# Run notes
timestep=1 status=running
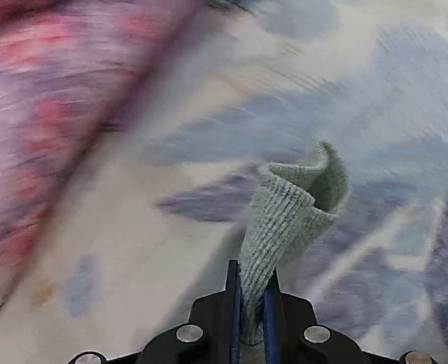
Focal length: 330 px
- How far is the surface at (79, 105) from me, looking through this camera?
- About 48.0 centimetres.
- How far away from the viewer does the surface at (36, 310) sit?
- 41.4 centimetres, roughly.
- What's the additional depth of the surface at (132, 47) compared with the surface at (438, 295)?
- That's about 30.6 centimetres.
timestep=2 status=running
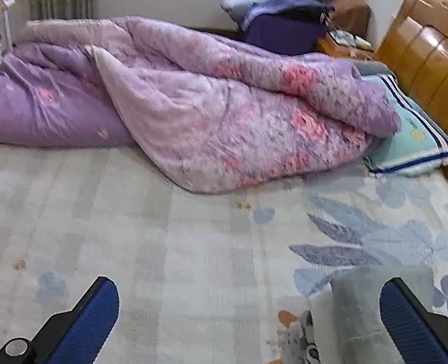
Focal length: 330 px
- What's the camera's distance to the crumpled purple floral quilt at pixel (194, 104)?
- Roughly 103.2 centimetres from the viewpoint.
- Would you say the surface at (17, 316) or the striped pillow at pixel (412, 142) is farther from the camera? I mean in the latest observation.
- The striped pillow at pixel (412, 142), it's more distant.
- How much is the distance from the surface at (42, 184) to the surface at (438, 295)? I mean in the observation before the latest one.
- About 54.3 centimetres.
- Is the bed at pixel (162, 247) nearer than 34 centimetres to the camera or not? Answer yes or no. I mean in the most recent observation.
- no
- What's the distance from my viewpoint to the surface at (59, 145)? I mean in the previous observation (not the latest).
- Close to 47.4 centimetres.
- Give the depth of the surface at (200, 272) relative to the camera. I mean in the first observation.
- The depth is 37.3 centimetres.
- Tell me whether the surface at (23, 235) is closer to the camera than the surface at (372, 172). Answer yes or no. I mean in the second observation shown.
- yes
